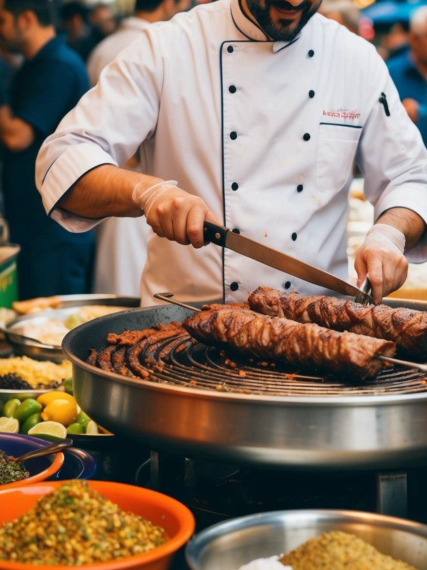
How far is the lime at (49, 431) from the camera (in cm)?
262.3
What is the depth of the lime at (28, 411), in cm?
279.3
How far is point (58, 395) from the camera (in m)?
2.88
